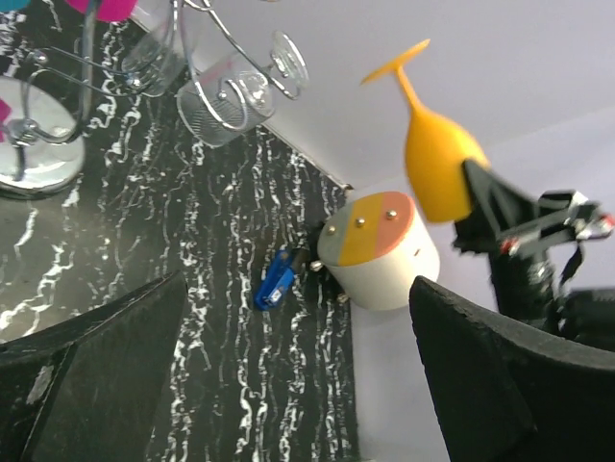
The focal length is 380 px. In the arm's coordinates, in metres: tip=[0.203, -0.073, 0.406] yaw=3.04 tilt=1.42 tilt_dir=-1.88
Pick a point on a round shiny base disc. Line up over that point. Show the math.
Round shiny base disc: at (52, 164)
Where the gripper would land: left of the picture
Gap right in the picture ≈ 0.007 m
Gap up in the picture ≈ 0.219 m
Picture right, in the arm's axes = (cos(yaw), sin(yaw)) = (cos(3.04), sin(3.04)) = (-0.995, 0.101)
Picture up, in the arm's axes = (-sin(yaw), cos(yaw)) = (-0.101, -0.995)
Move = gap right × picture right + gap up × picture up = 0.007 × (-0.995, 0.101) + 0.219 × (-0.101, -0.995) = (-0.029, -0.217) m
New position = tip + move = (0.203, -0.073) + (-0.029, -0.217) = (0.174, -0.290) m
Distance to move = √((-0.029)² + (-0.217)²) = 0.219 m
Lined up already (within 0.02 m)? 0.219 ≥ 0.02, so no
